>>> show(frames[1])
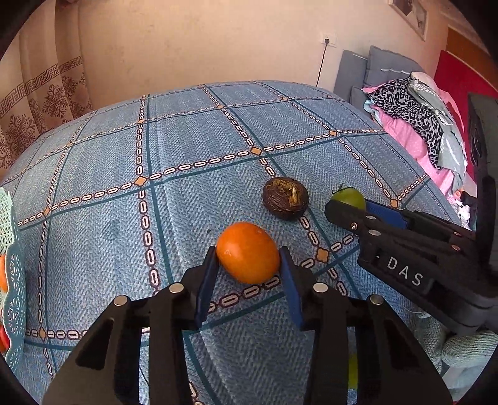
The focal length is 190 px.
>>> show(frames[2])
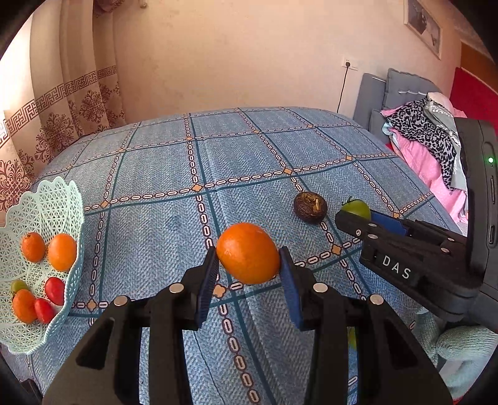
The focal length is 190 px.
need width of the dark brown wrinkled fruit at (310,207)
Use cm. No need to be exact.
around 4 centimeters
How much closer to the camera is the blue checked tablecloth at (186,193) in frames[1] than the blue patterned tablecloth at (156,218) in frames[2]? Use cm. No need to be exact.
3 centimeters
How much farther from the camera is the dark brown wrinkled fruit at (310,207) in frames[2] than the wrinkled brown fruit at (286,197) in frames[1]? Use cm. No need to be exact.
5 centimeters
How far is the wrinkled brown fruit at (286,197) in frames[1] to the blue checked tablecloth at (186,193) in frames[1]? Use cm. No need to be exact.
around 9 centimeters
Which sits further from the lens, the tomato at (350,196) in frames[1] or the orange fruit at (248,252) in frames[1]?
the tomato
